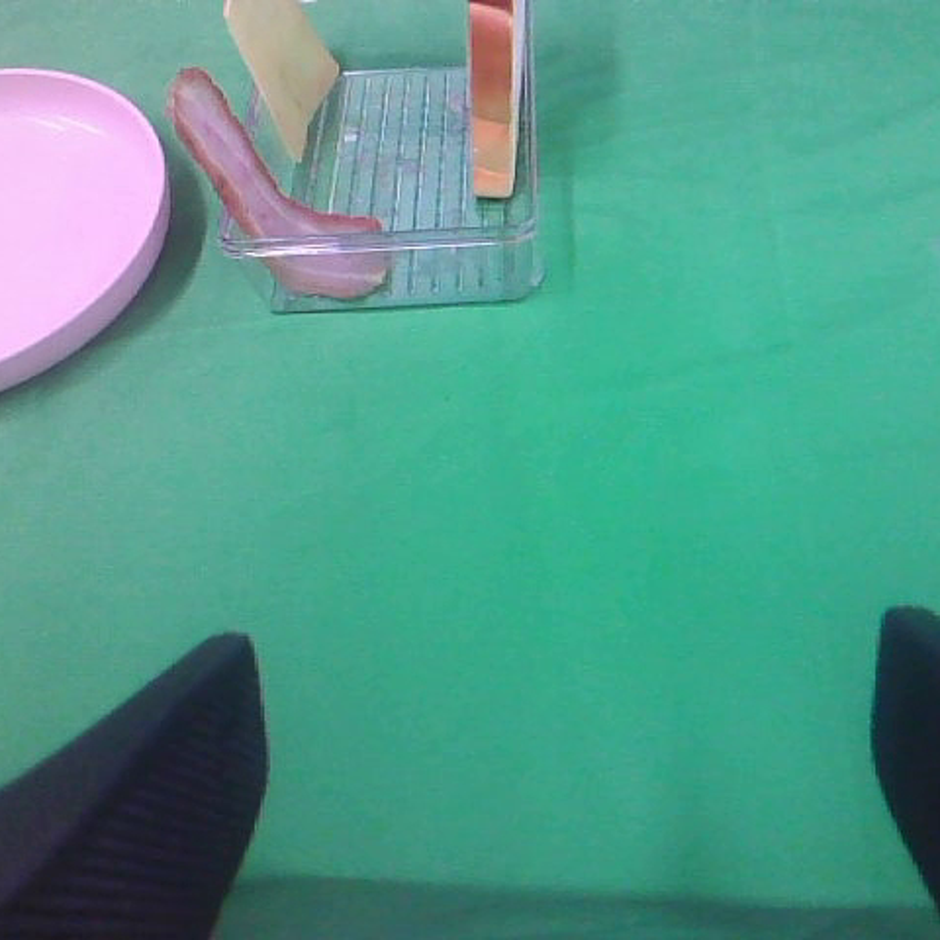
Do you need to move left to be aligned with the bacon strip at (206, 126)?
Answer:
yes
How far ahead of the fingertips is the bacon strip at (206, 126), measured along the gripper's pointing direction?
Answer:
12.0 in more.
In the picture from the camera on the wrist, what's the up/down difference between the bacon strip at (206, 126) and the gripper's direction line?
Answer:
Should be 1.8 in up.
